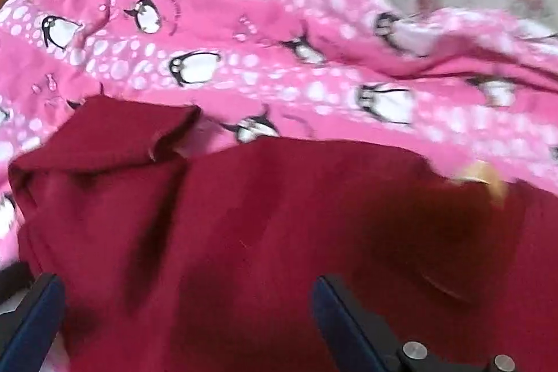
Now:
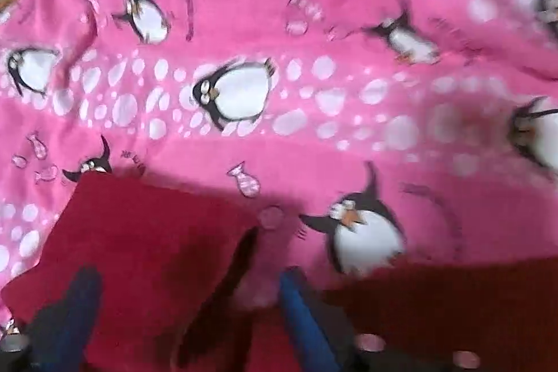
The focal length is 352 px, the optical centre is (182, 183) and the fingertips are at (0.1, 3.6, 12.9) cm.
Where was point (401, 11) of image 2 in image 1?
[303, 32]
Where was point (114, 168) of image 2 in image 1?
[109, 97]
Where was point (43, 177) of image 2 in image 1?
[51, 102]
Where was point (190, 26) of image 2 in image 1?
[175, 26]
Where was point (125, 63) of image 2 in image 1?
[126, 42]
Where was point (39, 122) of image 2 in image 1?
[56, 67]
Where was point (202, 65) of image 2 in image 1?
[177, 50]
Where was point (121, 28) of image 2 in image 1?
[127, 19]
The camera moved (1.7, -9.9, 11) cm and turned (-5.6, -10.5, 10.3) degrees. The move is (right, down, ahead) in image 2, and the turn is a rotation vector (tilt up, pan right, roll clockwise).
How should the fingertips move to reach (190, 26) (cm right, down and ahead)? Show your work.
Same point in image 1: (175, 26)
Lens distortion: too large to triangulate
Depth by eye ≈ 23.3 cm
Right of the camera ≈ 0.6 cm
Down from the camera ≈ -11.1 cm
Offset = (right, down, depth) − fingertips = (0.6, -11.1, 23.3) − (0.1, 3.6, 12.9) = (0.5, -14.7, 10.4) cm
Between the fingers? no
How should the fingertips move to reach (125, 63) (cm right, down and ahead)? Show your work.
Same point in image 1: (126, 42)
Lens distortion: too large to triangulate
Depth by eye ≈ 25.7 cm
Right of the camera ≈ -4.3 cm
Down from the camera ≈ -9.2 cm
Offset = (right, down, depth) − fingertips = (-4.3, -9.2, 25.7) − (0.1, 3.6, 12.9) = (-4.4, -12.8, 12.8) cm
Between the fingers? no
